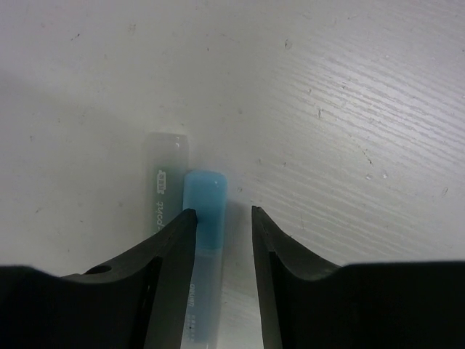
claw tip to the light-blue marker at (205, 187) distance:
1.7cm
